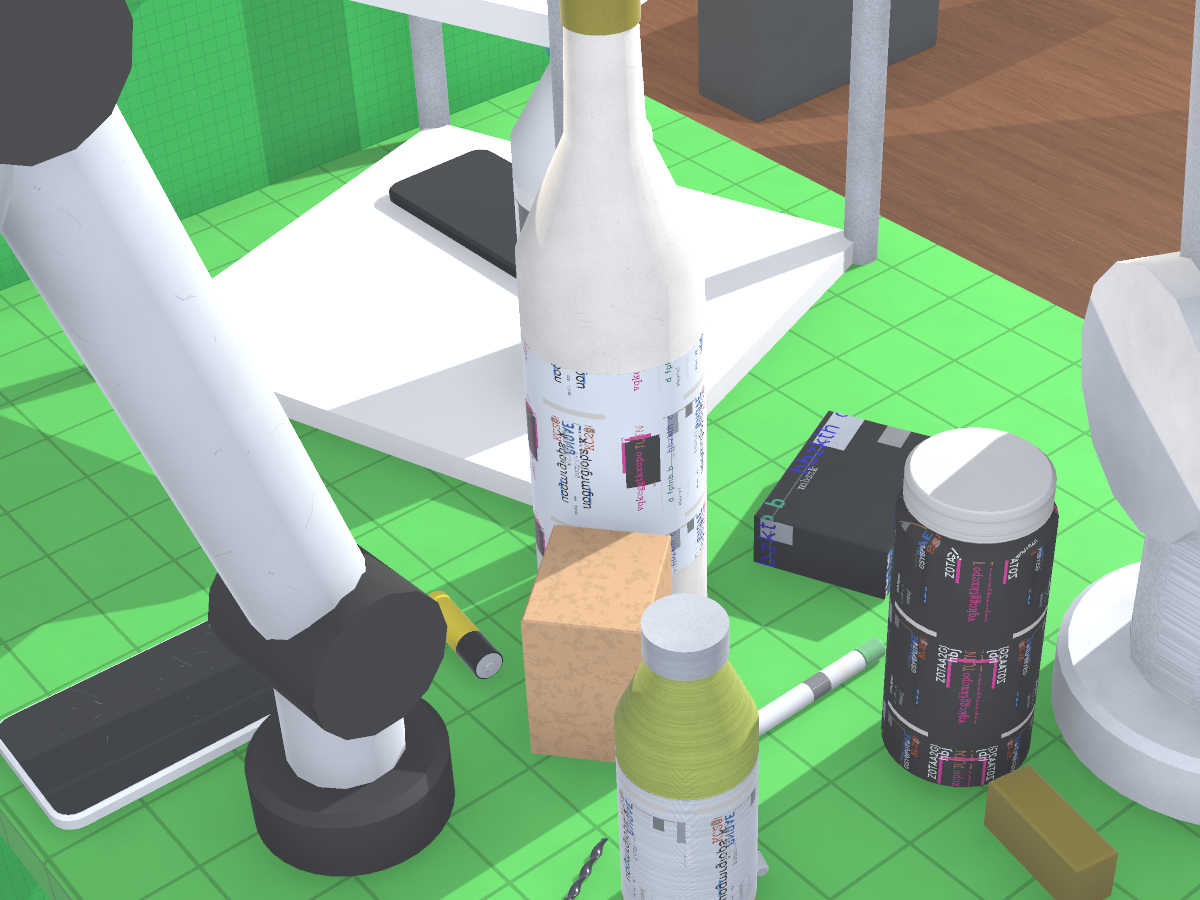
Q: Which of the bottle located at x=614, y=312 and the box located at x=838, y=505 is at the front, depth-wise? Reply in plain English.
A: Between the box located at x=838, y=505 and the bottle located at x=614, y=312, the nearer to the camera turns out to be the bottle.
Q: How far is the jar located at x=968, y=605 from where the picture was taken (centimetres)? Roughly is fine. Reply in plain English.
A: In this image, the depth of the jar located at x=968, y=605 is roughly 75 cm.
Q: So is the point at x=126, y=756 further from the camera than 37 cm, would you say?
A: Yes.
